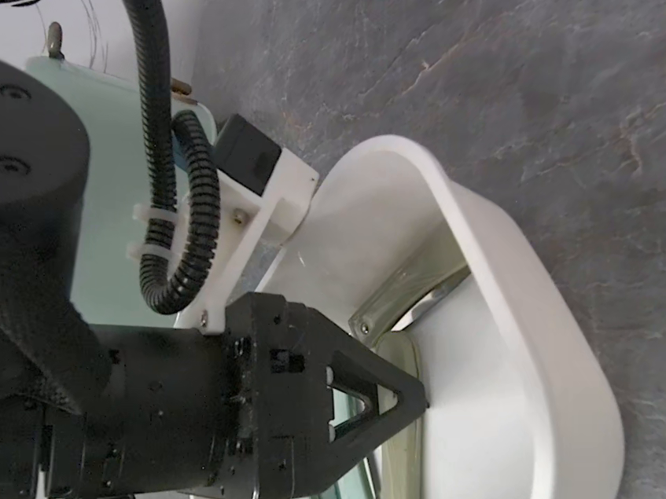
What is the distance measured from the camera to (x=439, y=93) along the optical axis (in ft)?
0.922

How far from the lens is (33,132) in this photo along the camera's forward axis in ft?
0.385

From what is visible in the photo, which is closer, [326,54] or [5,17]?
[326,54]

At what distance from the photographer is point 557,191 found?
211 mm

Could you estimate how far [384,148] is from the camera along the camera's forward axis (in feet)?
0.662

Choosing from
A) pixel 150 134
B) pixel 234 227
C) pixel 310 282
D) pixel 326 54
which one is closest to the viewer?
pixel 150 134

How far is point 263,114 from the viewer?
461mm

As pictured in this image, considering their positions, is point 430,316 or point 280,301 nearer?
point 280,301

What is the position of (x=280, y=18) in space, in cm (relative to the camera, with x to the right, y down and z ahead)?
(-4.2, -17.1, 46.0)

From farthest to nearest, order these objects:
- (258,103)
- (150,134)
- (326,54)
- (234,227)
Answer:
(258,103) > (326,54) > (234,227) > (150,134)

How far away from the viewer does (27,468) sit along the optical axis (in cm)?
15.2

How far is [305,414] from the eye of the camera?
17.7 centimetres

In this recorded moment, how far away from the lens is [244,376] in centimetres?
17.3

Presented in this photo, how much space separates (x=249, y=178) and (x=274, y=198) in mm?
12

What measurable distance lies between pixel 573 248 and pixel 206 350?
142mm

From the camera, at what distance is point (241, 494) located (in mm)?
168

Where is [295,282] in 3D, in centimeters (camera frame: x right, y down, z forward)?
(-1.9, 1.7, 26.8)

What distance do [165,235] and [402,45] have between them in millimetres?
181

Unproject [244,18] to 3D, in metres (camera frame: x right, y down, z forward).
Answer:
(-0.080, -0.194, 0.524)

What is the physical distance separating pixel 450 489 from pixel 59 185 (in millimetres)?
193

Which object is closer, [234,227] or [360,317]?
[234,227]

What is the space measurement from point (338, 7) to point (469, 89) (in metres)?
0.155

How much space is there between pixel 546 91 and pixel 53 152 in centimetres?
18.7
